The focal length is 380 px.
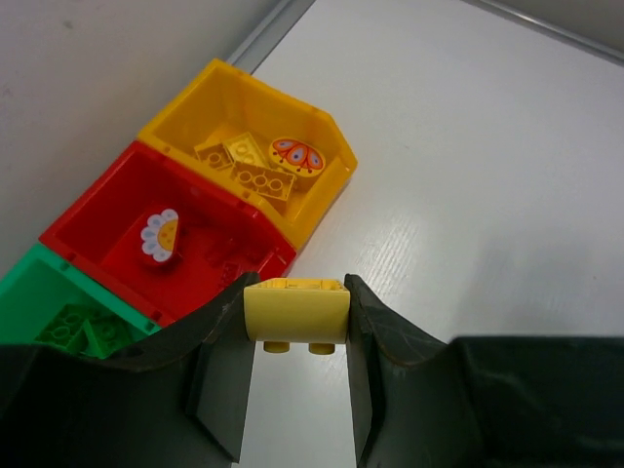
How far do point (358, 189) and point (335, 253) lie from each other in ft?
0.263

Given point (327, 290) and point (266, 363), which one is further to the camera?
point (266, 363)

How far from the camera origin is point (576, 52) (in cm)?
51.6

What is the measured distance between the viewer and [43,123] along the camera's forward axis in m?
0.345

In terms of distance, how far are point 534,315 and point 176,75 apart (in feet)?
1.596

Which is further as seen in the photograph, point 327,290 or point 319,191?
point 319,191

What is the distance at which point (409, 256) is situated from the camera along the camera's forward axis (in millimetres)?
400

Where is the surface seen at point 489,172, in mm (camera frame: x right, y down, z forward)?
(204, -78, 442)

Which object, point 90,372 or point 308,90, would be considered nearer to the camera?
point 90,372

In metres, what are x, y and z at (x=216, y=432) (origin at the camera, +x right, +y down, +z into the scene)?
(-0.022, 0.044, 0.086)

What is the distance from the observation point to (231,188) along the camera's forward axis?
33.2cm

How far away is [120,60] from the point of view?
384 mm

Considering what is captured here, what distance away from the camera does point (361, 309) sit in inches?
4.04

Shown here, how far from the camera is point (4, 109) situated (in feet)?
1.020

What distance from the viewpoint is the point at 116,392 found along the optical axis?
0.048 m

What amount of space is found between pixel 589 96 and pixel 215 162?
0.480 m

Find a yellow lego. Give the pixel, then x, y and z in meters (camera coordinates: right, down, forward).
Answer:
[295, 314], at (-0.006, 0.022, 0.113)

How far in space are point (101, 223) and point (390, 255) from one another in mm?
283
